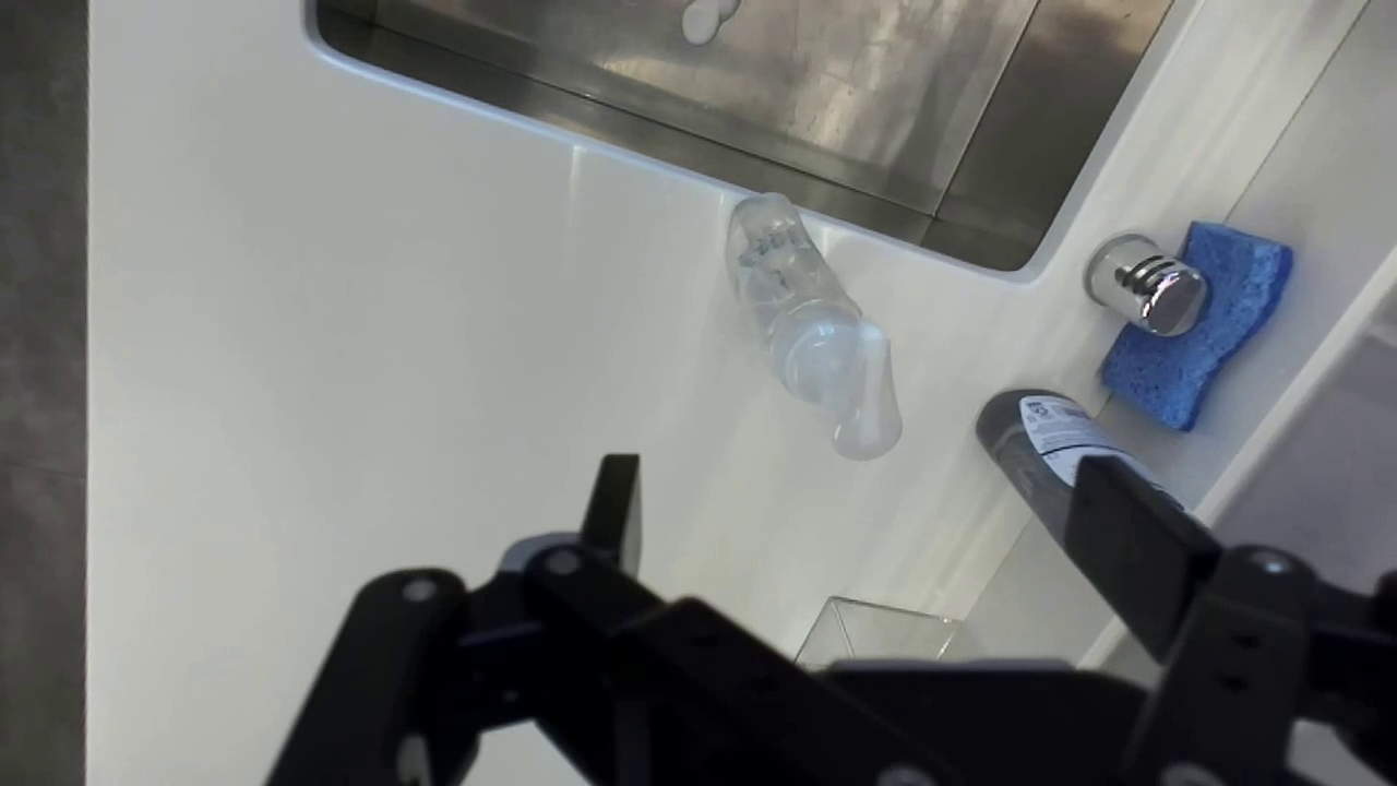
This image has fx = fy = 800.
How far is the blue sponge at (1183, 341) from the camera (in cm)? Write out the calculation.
Actual size ≈ 11.0 cm
Edges: (1138, 410), (1253, 235)
Apparent size = √((1253 − 1138)² + (410 − 235)²) = 209 px
Depth = focal length × actual size ÷ apparent size = 800 × 11.0 ÷ 209 = 42.1 cm
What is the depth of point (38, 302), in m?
1.248
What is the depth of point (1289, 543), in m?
0.416
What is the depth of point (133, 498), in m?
0.477
